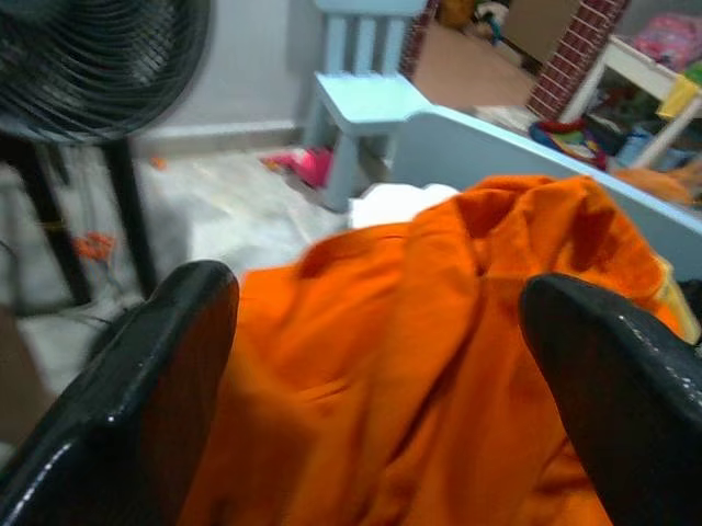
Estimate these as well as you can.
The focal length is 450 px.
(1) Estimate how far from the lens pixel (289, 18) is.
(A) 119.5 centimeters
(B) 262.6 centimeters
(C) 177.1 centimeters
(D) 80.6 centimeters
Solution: (A) 119.5 centimeters
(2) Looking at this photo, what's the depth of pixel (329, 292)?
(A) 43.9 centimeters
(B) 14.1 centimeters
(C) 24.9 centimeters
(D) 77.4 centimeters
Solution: (C) 24.9 centimeters
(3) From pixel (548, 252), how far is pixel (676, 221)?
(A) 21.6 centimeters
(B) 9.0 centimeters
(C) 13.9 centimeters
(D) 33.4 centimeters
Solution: (D) 33.4 centimeters
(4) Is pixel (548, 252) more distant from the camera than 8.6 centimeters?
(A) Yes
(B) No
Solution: (A) Yes
